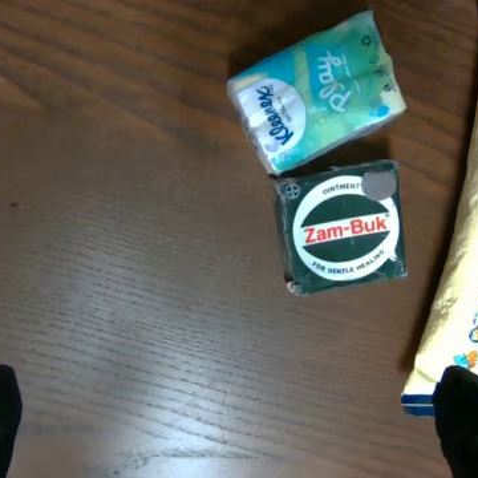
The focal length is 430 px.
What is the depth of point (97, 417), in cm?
26.7
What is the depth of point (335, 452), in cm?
27.8
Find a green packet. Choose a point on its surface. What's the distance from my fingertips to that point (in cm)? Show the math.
Where the fingertips would meet: at (219, 392), depth ≈ 9.5 cm
Green packet: at (316, 94), depth ≈ 20.3 cm
Ahead = object depth − fingertip depth = 20.3 − 9.5 = 10.8 cm
Right of the fingertips ≈ 4.5 cm
Down from the fingertips ≈ -10.2 cm
Straight-line distance = √(ahead² + right² + down²) = √(10.8² + 4.5² + (-10.2)²) = 15.5 cm
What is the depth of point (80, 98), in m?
0.231
